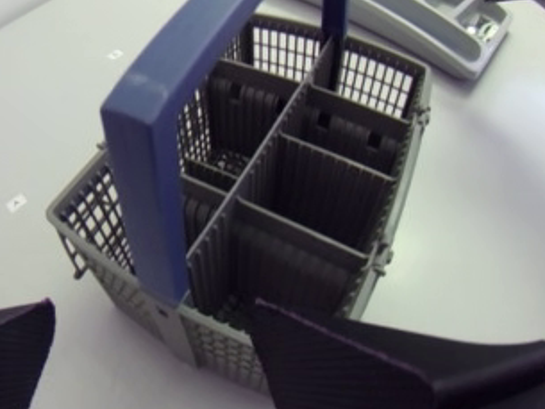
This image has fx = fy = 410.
Seen from the camera, the spot at pixel (x=43, y=183) lies at a depth of 326 mm.
Seen from the camera, the spot at pixel (x=476, y=161) lies at a depth of 379 mm.
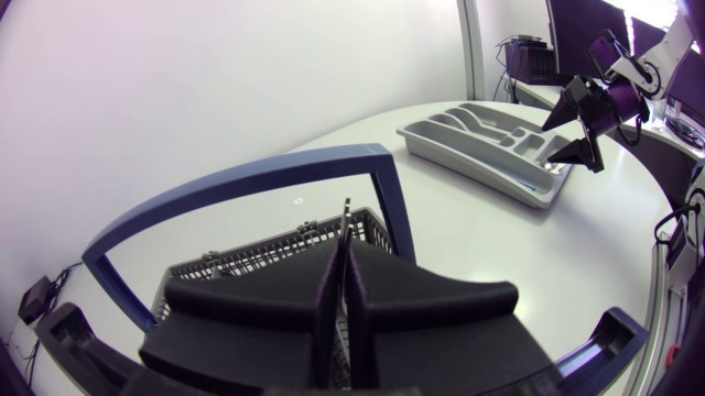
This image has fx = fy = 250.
Seen from the camera, the spot at pixel (x=325, y=116) lies at a depth of 774 mm.
Seen from the camera, the spot at pixel (x=494, y=125) lies at a depth of 573 mm.
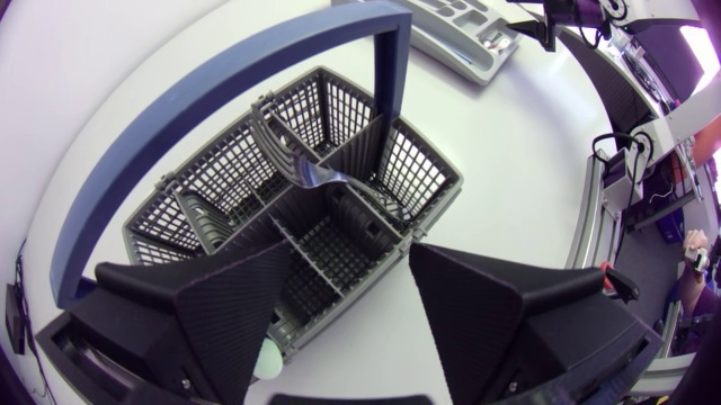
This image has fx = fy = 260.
Seen from the camera, the spot at pixel (x=363, y=251) lies at a depth of 239 mm.
Seen from the camera, the spot at pixel (x=142, y=101) lies at a depth of 348 mm.
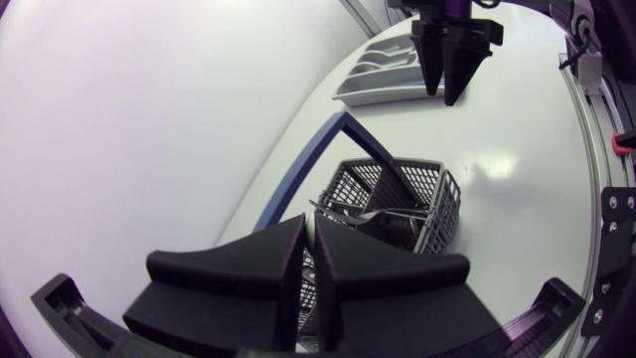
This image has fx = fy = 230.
Seen from the camera, the spot at pixel (x=412, y=138) lies at a depth of 396 mm.
Seen from the camera, the spot at pixel (x=156, y=135) lies at a depth of 591 mm.
